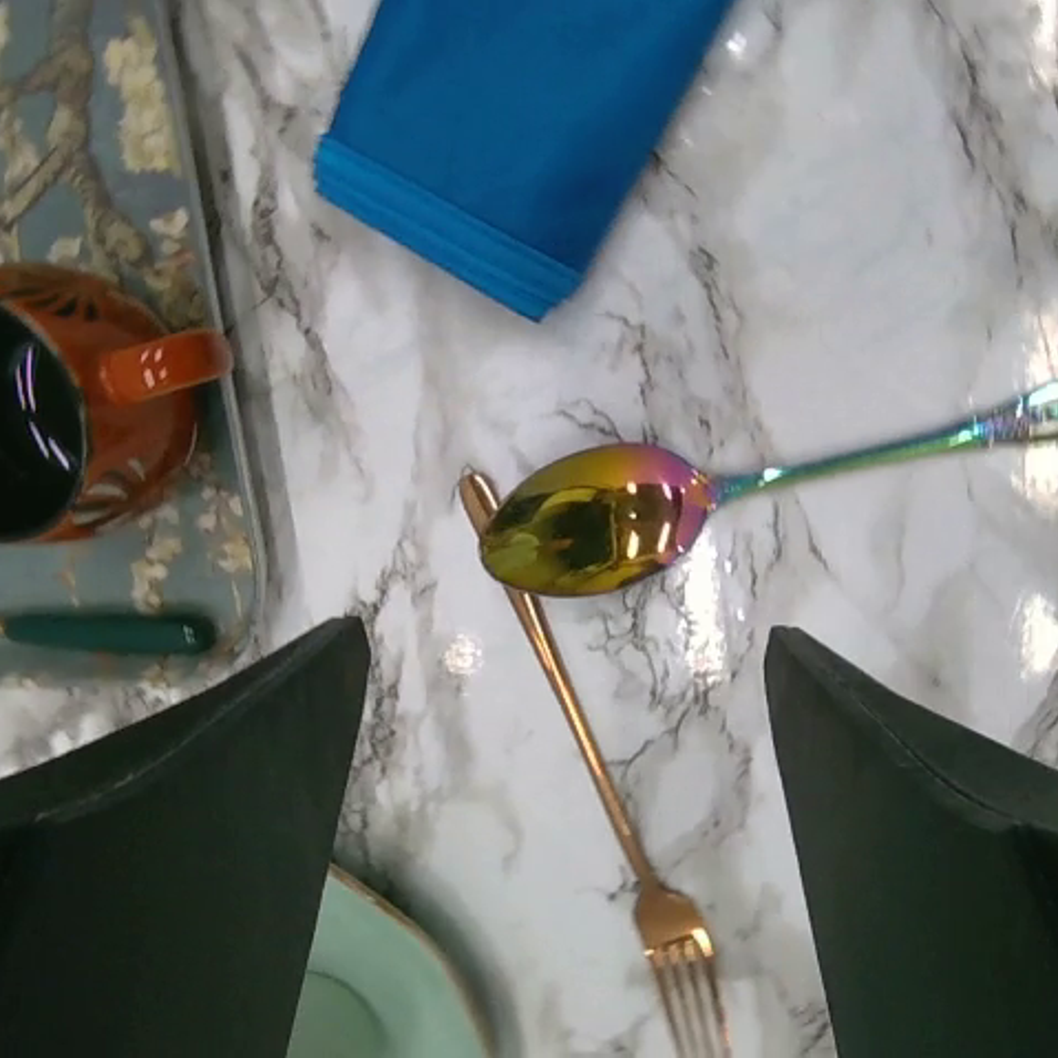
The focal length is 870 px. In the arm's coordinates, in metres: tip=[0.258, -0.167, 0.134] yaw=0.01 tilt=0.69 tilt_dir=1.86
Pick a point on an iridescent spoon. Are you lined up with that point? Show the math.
Iridescent spoon: pixel (615, 511)
Going straight down, the gripper lands at: (647, 533)
Error right in the picture ≈ -0.009 m
Error up in the picture ≈ 0.006 m
Picture right, in the arm's axes = (cos(yaw), sin(yaw)) = (cos(0.01), sin(0.01)) = (1.000, 0.010)
Picture up, in the arm's axes = (-sin(yaw), cos(yaw)) = (-0.010, 1.000)
Move = error right × picture right + error up × picture up = -0.009 × (1.000, 0.010) + 0.006 × (-0.010, 1.000) = (-0.009, 0.006) m
Goal = tip + move = (0.258, -0.167) + (-0.009, 0.006) = (0.249, -0.161) m
Distance to move = √((-0.009)² + 0.006²) = 0.011 m
Lined up (within 0.02 m)? 0.011 < 0.02, so yes
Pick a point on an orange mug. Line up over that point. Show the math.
Orange mug: pixel (40, 407)
Going straight down, the gripper lands at: (647, 533)
Error right in the picture ≈ -0.196 m
Error up in the picture ≈ 0.034 m
Picture right, in the arm's axes = (cos(yaw), sin(yaw)) = (cos(0.01), sin(0.01)) = (1.000, 0.010)
Picture up, in the arm's axes = (-sin(yaw), cos(yaw)) = (-0.010, 1.000)
Move = error right × picture right + error up × picture up = -0.196 × (1.000, 0.010) + 0.034 × (-0.010, 1.000) = (-0.196, 0.032) m
Goal = tip + move = (0.258, -0.167) + (-0.196, 0.032) = (0.062, -0.135) m
Distance to move = √((-0.196)² + 0.032²) = 0.199 m
Already lined up (within 0.02 m)? 0.199 ≥ 0.02, so no
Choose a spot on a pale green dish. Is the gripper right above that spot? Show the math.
Pale green dish: pixel (383, 997)
Going straight down, the gripper lands at: (647, 533)
Error right in the picture ≈ -0.102 m
Error up in the picture ≈ -0.185 m
Picture right, in the arm's axes = (cos(yaw), sin(yaw)) = (cos(0.01), sin(0.01)) = (1.000, 0.010)
Picture up, in the arm's axes = (-sin(yaw), cos(yaw)) = (-0.010, 1.000)
Move = error right × picture right + error up × picture up = -0.102 × (1.000, 0.010) + (-0.185) × (-0.010, 1.000) = (-0.100, -0.186) m
Goal = tip + move = (0.258, -0.167) + (-0.100, -0.186) = (0.158, -0.353) m
Distance to move = √((-0.100)² + (-0.186)²) = 0.211 m
Lined up (within 0.02 m)? 0.211 ≥ 0.02, so no
